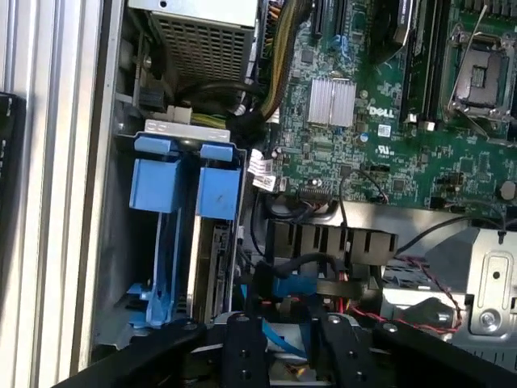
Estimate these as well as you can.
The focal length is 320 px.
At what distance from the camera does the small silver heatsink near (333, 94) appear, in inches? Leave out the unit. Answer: 12.0
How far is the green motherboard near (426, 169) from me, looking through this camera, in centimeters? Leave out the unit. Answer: 32.9
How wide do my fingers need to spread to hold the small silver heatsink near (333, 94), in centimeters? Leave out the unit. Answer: 4.3
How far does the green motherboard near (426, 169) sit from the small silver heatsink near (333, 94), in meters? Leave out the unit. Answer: 0.126
